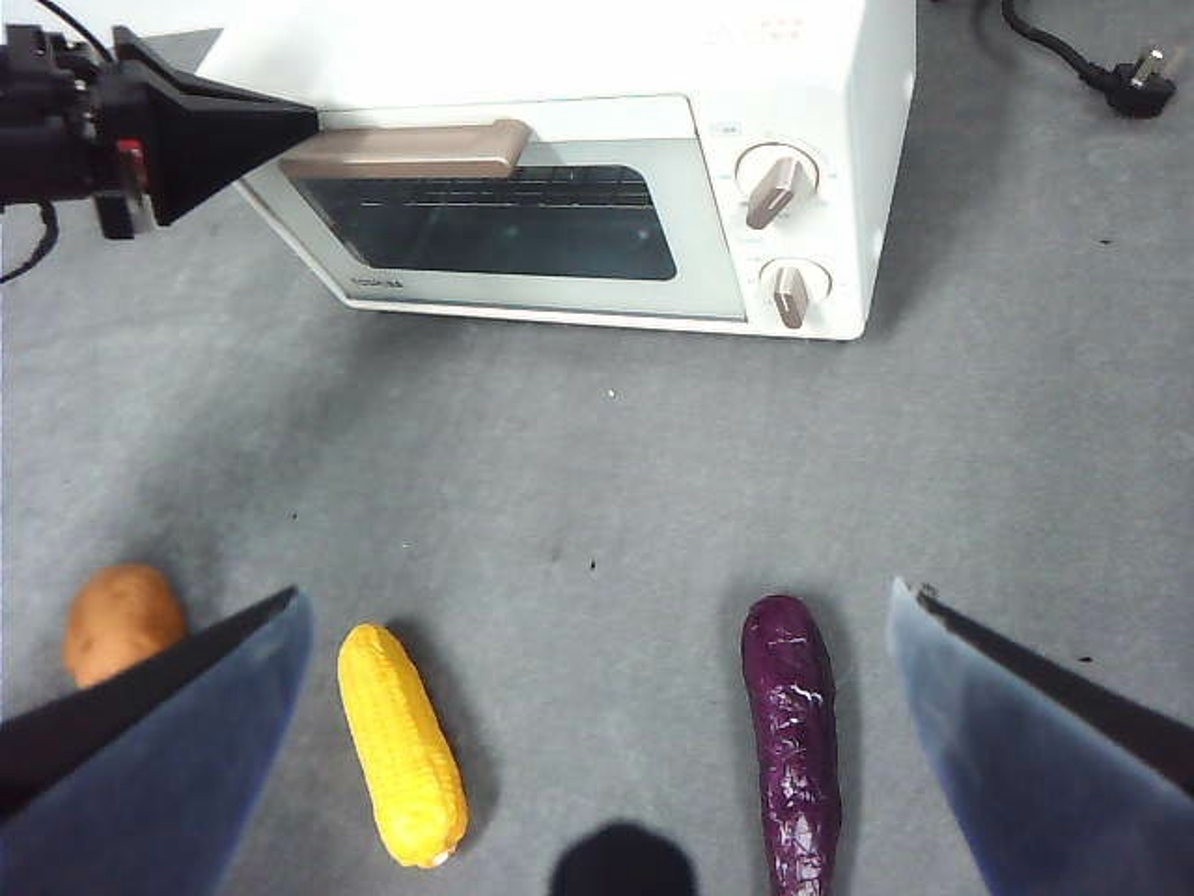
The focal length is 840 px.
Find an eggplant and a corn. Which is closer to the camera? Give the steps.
Eggplant: at (795, 738), depth: about 37.1 cm
Corn: at (402, 742), depth: about 41.7 cm
Depths: 37.1 < 41.7
Closer to the camera: eggplant
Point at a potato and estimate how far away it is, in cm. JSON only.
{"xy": [124, 622], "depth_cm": 49.0}
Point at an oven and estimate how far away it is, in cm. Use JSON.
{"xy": [616, 168], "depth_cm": 40.6}
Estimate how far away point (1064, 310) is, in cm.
46.9
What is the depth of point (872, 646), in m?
0.416
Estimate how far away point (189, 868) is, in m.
0.094
